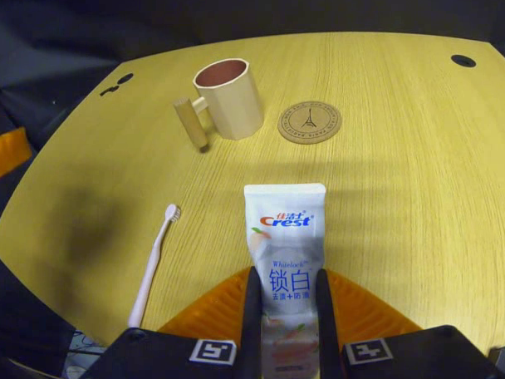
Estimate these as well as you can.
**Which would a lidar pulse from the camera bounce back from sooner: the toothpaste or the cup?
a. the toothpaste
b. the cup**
a. the toothpaste

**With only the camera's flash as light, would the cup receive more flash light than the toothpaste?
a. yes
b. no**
b. no

